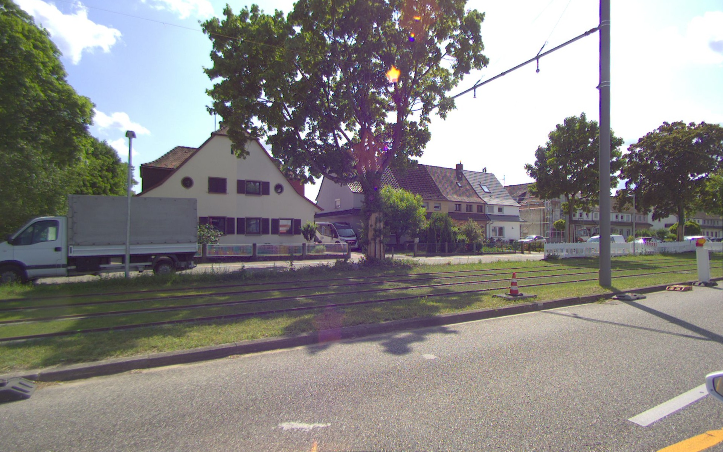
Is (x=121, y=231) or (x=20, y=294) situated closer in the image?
(x=20, y=294)

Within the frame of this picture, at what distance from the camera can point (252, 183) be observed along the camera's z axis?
29.0 meters

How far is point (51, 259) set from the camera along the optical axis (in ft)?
37.8

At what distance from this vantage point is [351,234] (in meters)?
34.9

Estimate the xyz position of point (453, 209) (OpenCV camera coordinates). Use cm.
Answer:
(1078, -222, 4479)

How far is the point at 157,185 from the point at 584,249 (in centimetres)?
2976

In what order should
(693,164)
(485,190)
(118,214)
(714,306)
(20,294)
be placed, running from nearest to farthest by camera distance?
(714,306), (20,294), (118,214), (693,164), (485,190)

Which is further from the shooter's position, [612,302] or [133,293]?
[133,293]

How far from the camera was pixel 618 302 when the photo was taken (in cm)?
859

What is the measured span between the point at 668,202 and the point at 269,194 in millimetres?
37624

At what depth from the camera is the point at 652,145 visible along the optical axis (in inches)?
1370

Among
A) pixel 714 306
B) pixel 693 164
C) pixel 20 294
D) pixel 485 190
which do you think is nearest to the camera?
pixel 714 306

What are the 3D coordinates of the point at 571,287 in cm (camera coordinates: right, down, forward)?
(555, 152, 995)

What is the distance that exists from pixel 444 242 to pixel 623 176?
69.6ft

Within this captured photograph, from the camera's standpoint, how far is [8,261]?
11.3 m

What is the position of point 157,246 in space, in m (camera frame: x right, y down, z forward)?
(-7.19, 0.61, 12.93)

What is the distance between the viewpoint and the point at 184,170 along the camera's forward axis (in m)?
26.0

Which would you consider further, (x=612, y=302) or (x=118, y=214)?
(x=118, y=214)

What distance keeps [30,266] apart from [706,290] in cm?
1967

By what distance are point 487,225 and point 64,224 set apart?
43816 millimetres

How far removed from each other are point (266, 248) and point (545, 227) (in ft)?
140

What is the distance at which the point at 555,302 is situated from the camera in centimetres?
853

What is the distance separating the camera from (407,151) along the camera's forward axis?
19146 millimetres
